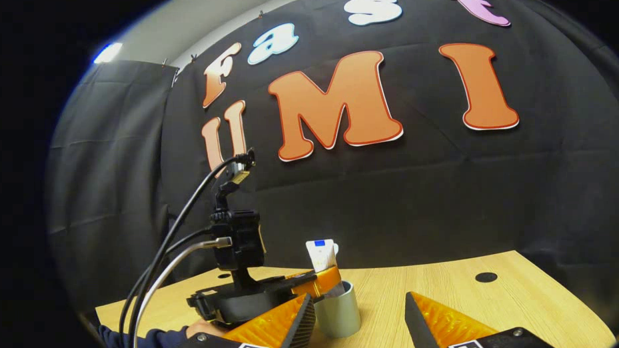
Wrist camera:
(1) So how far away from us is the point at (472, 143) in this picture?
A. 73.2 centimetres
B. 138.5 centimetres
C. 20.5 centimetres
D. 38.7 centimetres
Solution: D. 38.7 centimetres
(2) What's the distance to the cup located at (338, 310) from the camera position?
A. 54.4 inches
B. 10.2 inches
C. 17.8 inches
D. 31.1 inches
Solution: B. 10.2 inches
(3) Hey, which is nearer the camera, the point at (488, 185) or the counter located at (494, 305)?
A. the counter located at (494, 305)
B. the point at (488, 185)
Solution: A. the counter located at (494, 305)
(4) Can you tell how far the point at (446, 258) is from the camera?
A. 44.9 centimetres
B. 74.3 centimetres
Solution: A. 44.9 centimetres
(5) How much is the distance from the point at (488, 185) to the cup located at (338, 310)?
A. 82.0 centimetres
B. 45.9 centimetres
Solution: B. 45.9 centimetres
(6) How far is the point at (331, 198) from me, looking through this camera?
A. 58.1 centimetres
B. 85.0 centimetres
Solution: A. 58.1 centimetres
